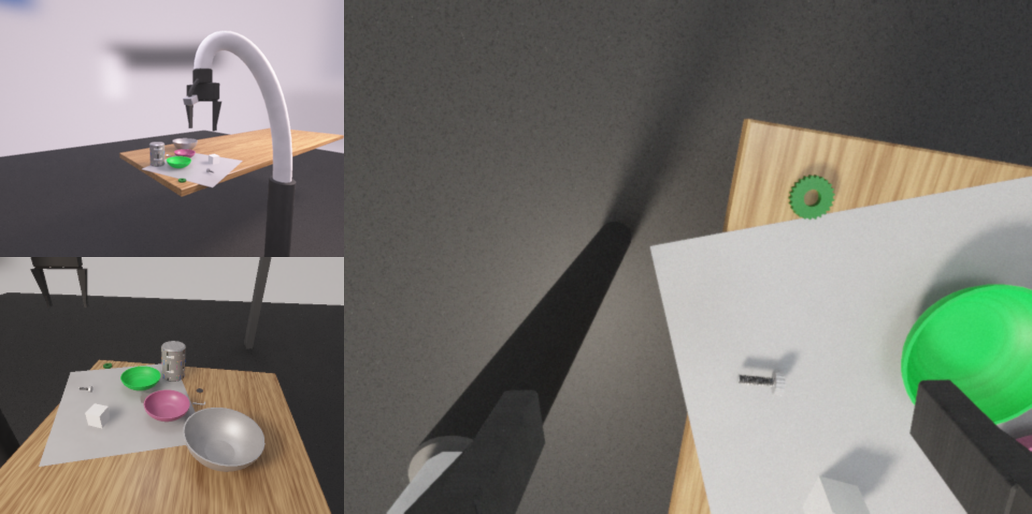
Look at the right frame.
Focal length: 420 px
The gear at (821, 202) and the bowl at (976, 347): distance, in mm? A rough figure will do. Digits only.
185

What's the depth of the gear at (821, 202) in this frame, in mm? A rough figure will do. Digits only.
301

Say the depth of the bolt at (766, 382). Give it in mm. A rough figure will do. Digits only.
341

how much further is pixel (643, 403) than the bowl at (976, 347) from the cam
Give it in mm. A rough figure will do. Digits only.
962

